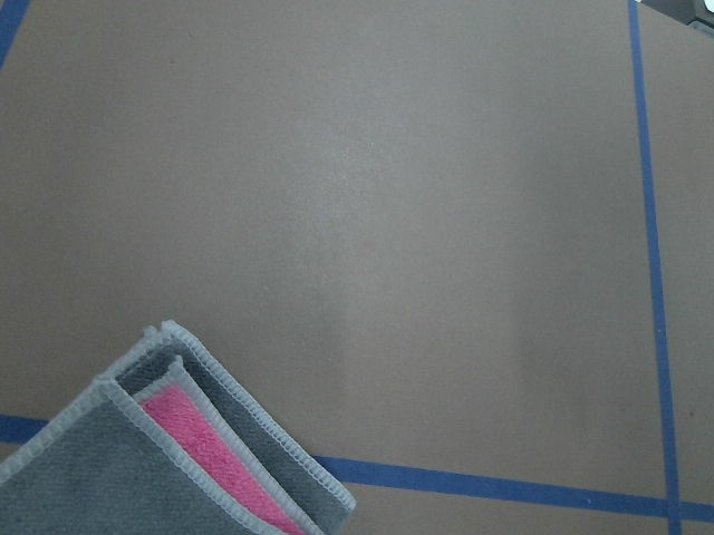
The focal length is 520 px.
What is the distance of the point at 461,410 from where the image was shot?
10.75 inches

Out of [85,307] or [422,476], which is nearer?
[85,307]

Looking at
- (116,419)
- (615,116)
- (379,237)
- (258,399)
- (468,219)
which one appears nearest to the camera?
(116,419)

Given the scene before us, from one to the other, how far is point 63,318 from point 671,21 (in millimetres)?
505

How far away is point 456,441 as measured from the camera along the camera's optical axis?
0.878 ft

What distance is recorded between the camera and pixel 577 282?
32.4 cm

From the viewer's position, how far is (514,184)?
0.33m

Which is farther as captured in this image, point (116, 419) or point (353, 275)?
point (353, 275)

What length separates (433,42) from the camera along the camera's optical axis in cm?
33.9

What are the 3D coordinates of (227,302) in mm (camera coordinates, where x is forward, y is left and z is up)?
(247, 62, -16)

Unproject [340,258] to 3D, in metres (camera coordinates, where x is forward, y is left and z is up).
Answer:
(0.274, 0.009, 0.006)

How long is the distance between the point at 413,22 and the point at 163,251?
0.22 m

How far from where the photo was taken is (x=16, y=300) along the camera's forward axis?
217 millimetres

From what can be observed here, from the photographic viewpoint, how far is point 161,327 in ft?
0.77

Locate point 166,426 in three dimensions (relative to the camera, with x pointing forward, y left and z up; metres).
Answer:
(0.214, 0.079, -0.065)

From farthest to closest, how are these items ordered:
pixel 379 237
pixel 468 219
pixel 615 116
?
1. pixel 615 116
2. pixel 468 219
3. pixel 379 237

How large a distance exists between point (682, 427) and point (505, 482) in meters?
0.14

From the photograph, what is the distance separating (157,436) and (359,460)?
0.09 meters

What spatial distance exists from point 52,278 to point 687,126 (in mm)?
448

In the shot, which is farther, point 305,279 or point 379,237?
point 379,237

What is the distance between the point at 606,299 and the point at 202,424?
0.25m

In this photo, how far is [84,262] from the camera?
0.755 feet

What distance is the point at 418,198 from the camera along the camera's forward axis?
0.987 feet
